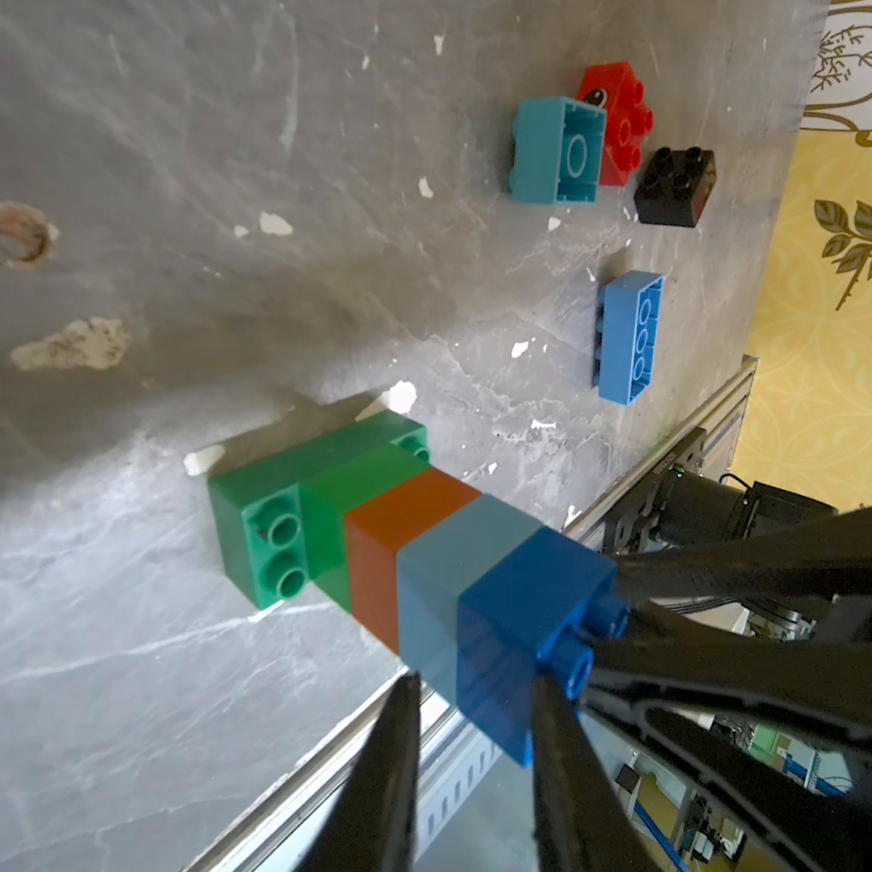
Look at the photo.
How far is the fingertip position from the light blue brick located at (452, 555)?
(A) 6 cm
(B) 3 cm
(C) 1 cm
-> B
